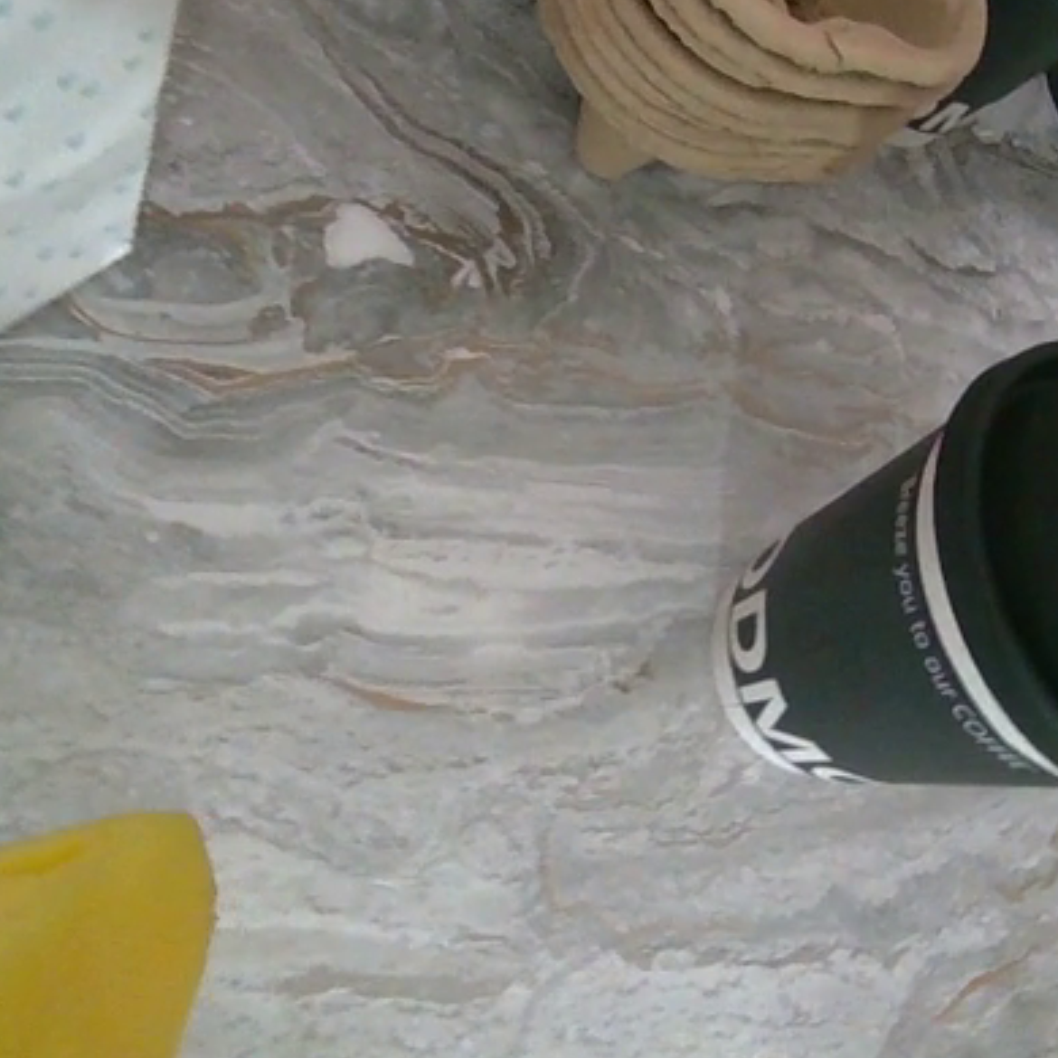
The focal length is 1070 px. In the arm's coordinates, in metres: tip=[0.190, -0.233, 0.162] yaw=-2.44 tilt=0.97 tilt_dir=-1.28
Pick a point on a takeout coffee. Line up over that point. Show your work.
Takeout coffee: at (937, 609)
Where the gripper would land: (319, 910)
Error right in the picture: about 0.078 m
Error up in the picture: about 0.048 m
Picture right, in the arm's axes = (cos(yaw), sin(yaw)) = (cos(-2.44), sin(-2.44)) = (-0.764, -0.645)
Picture up, in the arm's axes = (-sin(yaw), cos(yaw)) = (0.645, -0.764)
Move = error right * picture right + error up * picture up = 0.078 * (-0.764, -0.645) + 0.048 * (0.645, -0.764) = (-0.029, -0.087) m
New position = tip + move = (0.190, -0.233) + (-0.029, -0.087) = (0.161, -0.320) m
Length of the move = sqrt((-0.029)^2 + (-0.087)^2) = 0.092 m
Lined up before moving (within 0.02 m)? 0.092 >= 0.02, so no
